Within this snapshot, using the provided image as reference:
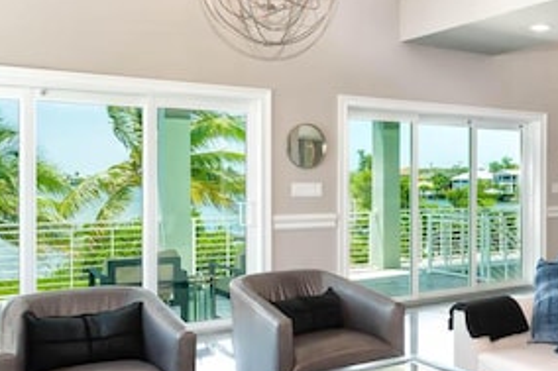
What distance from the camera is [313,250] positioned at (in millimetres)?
6013

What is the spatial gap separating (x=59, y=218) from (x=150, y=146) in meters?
0.83

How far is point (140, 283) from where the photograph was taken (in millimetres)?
5470

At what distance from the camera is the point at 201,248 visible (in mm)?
5684

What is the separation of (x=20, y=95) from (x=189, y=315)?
2085 millimetres

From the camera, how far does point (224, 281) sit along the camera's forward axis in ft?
19.1

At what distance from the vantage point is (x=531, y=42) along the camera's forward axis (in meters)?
6.10

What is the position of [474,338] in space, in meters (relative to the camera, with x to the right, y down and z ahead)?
(0.98, 0.77, 3.24)

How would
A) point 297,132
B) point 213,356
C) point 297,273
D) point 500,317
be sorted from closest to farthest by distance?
point 500,317 < point 297,273 < point 213,356 < point 297,132

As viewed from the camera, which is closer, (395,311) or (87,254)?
(395,311)

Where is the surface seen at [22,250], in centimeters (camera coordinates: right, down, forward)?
(-175, 46, 513)

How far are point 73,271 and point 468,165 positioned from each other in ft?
13.0

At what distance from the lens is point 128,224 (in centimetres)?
544

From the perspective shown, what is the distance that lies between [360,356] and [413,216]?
3370 millimetres

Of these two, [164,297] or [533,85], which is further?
[533,85]

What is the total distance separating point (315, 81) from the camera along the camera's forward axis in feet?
19.6

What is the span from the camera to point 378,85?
6.25 m

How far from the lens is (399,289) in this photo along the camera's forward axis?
6651mm

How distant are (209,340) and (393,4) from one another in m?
3.48

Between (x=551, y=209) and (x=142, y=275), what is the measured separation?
4.53 meters

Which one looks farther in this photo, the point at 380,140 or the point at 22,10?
the point at 380,140

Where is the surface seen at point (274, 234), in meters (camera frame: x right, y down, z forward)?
(-0.01, 0.42, 5.81)

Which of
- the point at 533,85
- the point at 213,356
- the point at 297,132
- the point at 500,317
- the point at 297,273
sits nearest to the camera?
the point at 500,317
